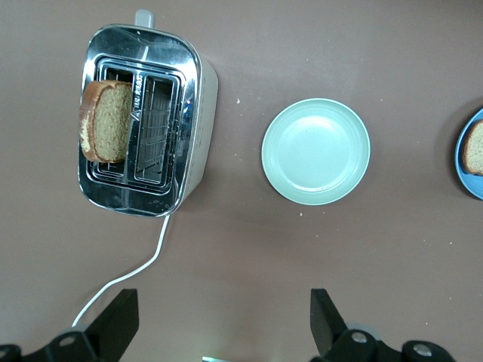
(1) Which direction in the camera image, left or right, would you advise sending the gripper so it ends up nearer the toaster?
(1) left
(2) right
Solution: (1)
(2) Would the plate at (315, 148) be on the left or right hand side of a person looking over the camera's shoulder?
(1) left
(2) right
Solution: (2)
